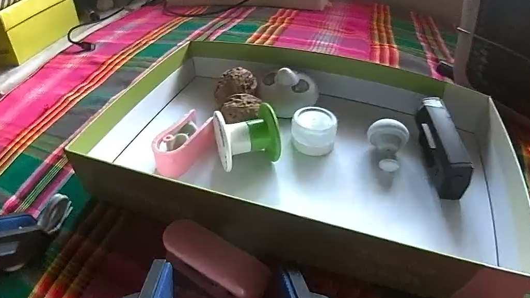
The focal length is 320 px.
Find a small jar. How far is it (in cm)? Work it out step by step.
Location: (314, 130)
Edge pixels: (290, 131), (337, 131)
Size in pixels = 337 - 290 = 47 px
Real size ≈ 2.7 cm
Distance from the camera = focal length × real size / size in pixels = 320 × 2.7 / 47 = 18.4 cm
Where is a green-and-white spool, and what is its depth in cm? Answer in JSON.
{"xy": [250, 137], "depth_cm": 16.6}
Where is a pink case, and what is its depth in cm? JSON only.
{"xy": [219, 266], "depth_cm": 12.0}
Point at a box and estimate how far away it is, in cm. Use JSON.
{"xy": [301, 225], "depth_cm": 11.5}
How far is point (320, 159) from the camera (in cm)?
17.9
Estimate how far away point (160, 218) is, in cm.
16.0
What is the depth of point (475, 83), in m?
0.193
